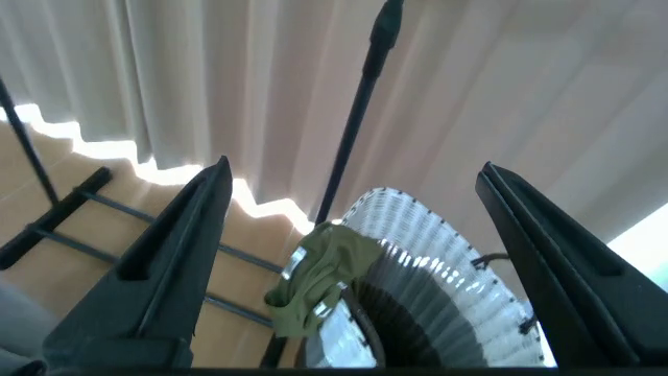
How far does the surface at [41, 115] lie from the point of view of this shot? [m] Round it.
1.02 m or so.
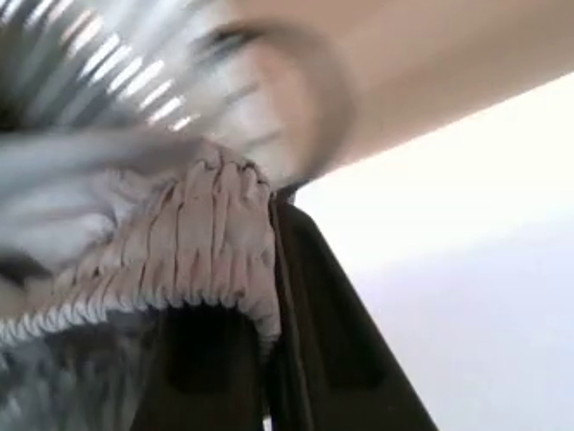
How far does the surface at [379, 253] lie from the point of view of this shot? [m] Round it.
0.81 m or so.
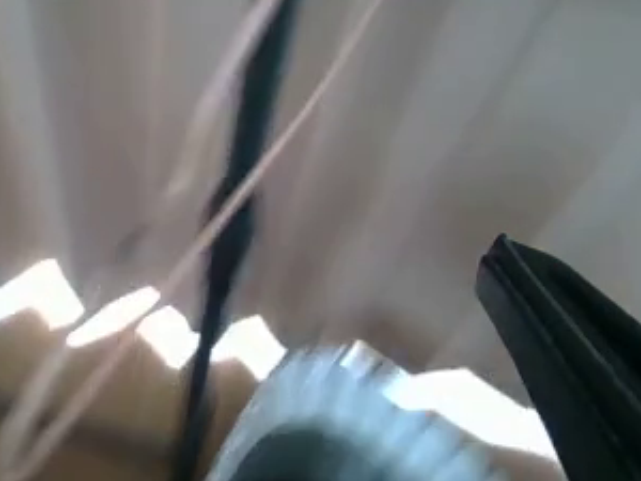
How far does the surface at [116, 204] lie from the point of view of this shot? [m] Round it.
0.95 m or so.
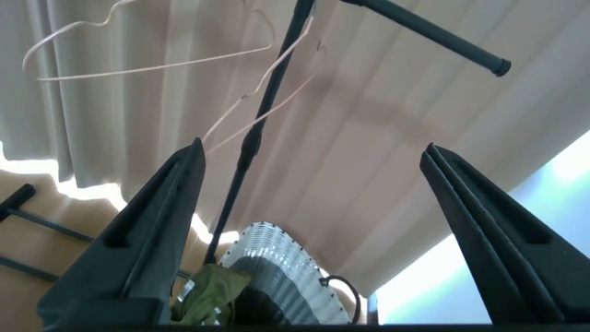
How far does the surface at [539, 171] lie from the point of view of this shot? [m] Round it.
0.77 m or so.
